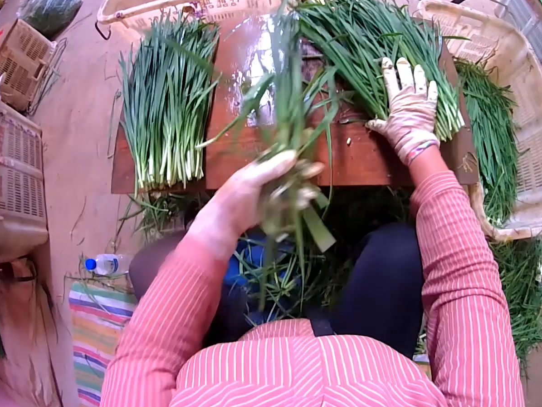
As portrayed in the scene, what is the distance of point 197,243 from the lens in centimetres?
31.7

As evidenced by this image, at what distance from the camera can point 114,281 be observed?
2.858ft

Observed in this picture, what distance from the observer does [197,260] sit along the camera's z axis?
310 mm

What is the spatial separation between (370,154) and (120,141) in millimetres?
536

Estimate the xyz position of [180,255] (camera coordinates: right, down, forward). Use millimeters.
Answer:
(-108, 61, 314)

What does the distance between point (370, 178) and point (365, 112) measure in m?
0.126

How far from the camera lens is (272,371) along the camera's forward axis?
0.227m

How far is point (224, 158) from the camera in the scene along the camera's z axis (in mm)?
500

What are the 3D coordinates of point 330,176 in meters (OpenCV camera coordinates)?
(0.103, -0.047, 0.477)

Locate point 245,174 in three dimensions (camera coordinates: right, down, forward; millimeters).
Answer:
(-30, -34, 331)

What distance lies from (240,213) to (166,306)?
141 millimetres

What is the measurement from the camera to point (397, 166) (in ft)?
1.517

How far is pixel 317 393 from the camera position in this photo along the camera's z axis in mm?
196

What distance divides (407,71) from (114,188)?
0.636 m

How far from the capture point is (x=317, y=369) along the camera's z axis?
0.731ft

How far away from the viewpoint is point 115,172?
0.556 meters

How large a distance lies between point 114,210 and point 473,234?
104.1 cm

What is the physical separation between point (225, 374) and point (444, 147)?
20.63 inches
